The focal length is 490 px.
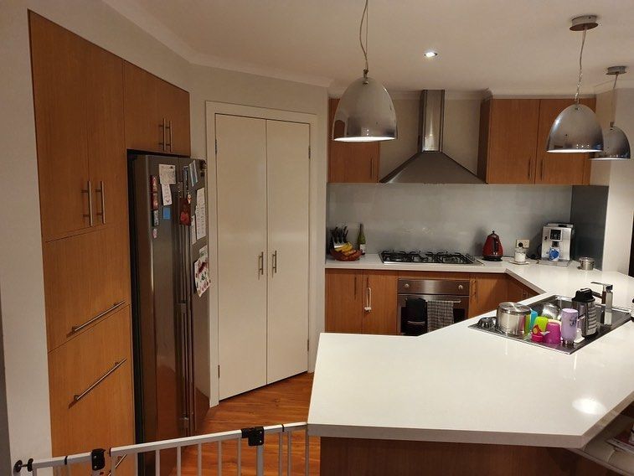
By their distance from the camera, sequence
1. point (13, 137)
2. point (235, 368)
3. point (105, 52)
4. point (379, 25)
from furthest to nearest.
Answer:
1. point (235, 368)
2. point (379, 25)
3. point (105, 52)
4. point (13, 137)

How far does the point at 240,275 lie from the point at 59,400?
186cm

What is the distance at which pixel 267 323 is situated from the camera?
3717mm

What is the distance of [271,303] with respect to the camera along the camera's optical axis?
372 cm

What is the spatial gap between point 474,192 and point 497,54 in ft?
5.93

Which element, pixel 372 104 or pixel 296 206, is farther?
pixel 296 206

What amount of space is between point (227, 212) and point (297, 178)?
2.11 feet

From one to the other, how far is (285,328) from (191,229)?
1.38m

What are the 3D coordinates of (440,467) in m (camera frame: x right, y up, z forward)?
(0.43, -0.80, 1.69)

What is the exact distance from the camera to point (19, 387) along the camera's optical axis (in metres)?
1.48

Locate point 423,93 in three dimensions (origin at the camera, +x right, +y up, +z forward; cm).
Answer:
(94, 127, 428)

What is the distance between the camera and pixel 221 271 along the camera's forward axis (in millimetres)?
3398

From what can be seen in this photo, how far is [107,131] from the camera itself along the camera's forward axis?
203cm

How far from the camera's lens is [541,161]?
4.17 m

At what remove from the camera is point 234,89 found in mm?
3338

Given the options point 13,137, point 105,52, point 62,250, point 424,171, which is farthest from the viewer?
point 424,171

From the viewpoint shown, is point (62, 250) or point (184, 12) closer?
point (62, 250)

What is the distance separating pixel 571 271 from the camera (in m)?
3.95

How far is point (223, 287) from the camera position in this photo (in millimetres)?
3420

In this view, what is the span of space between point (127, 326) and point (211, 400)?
55.4 inches

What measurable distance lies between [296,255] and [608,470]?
8.01 ft

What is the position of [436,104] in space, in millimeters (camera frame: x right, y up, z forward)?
(1053, 1175, 4270)

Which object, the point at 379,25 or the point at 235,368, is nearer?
the point at 379,25
